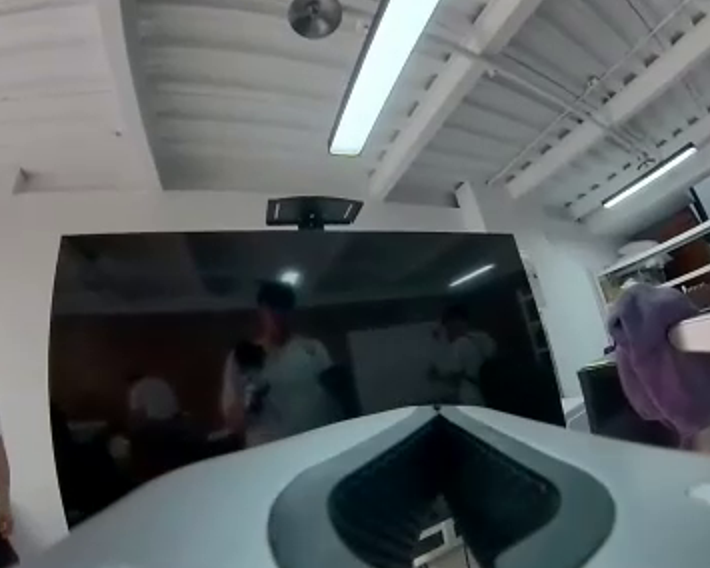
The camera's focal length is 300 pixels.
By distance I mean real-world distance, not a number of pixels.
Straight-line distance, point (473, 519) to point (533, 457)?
~0.033 metres.
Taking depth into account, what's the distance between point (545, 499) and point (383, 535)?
~0.045 metres.
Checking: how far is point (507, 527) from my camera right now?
~0.063 metres.
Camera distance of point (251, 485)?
~0.062 metres.
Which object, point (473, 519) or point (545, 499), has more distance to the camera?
Point (473, 519).
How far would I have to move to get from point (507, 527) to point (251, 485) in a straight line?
~0.066 metres.
